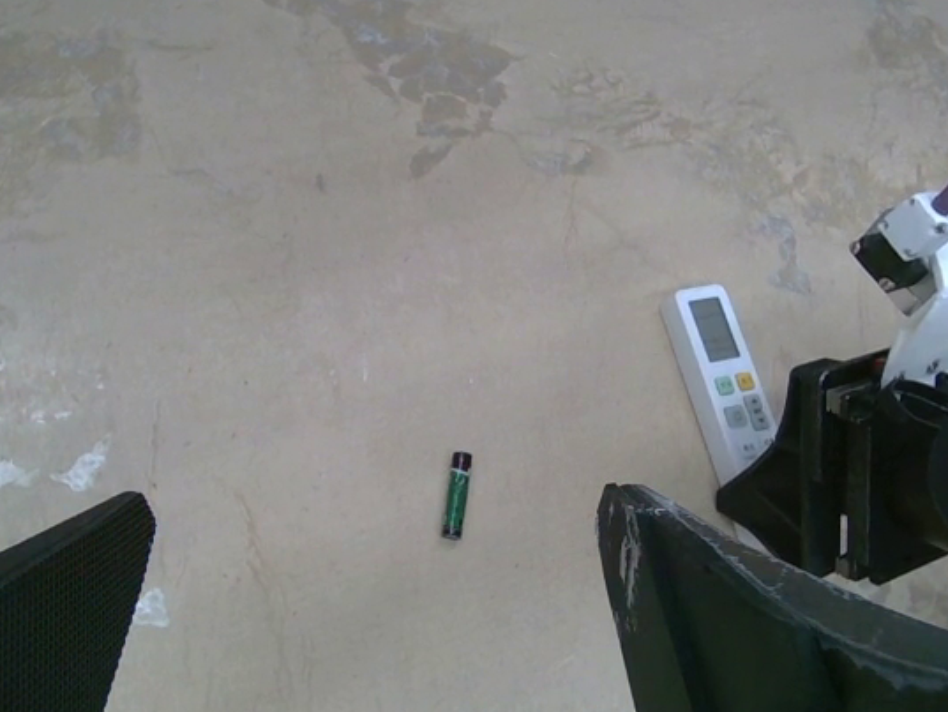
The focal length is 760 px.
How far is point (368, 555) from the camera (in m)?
0.364
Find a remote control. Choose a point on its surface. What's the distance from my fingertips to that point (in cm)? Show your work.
Where the fingertips would meet: pixel (383, 497), depth ~ 14.8 cm
Remote control: pixel (717, 366), depth ~ 42.7 cm
Forward = object depth - fingertip depth = 42.7 - 14.8 = 27.9 cm
Right of the fingertips ~ 17.3 cm
Down from the fingertips ~ -2.8 cm
Total distance = sqrt(forward**2 + right**2 + down**2) = sqrt(27.9**2 + 17.3**2 + (-2.8)**2) = 32.9 cm
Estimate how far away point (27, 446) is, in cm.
34.1
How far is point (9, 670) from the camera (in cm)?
9.7
